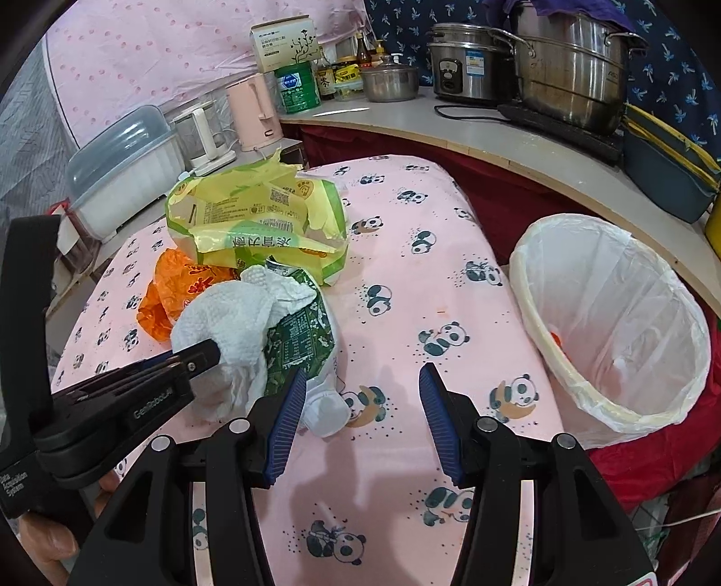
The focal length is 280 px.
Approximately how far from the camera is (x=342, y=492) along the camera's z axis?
0.139 metres

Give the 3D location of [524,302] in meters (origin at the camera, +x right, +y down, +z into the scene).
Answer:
(0.123, 0.000, 0.188)

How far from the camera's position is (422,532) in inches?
4.49

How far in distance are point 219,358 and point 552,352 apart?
224 millimetres

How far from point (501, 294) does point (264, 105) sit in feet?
2.660

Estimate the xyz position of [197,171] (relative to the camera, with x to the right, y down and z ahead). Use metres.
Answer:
(-0.488, -0.388, 0.654)

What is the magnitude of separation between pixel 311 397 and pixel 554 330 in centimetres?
39.2

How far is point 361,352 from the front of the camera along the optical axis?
0.201 m

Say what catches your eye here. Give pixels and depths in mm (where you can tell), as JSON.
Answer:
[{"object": "white-lined trash bin", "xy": [622, 316]}, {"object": "crumpled white paper towel", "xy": [230, 316], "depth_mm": 182}, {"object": "covered dish rack", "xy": [122, 167]}, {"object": "rice cooker", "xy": [464, 63]}, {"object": "pink kettle", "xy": [253, 113], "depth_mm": 648}, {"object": "torn yellow-green bag", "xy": [257, 212], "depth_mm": 209}]

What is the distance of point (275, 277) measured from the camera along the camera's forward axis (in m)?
0.210

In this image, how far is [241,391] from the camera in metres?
0.173

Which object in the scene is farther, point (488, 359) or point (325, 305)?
point (325, 305)

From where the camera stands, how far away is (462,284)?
0.223m

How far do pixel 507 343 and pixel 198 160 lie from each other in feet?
2.962

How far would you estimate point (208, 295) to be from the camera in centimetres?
18.9

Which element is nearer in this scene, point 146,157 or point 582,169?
point 582,169

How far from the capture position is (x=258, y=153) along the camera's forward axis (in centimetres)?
70.1

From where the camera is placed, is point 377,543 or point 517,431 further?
point 517,431
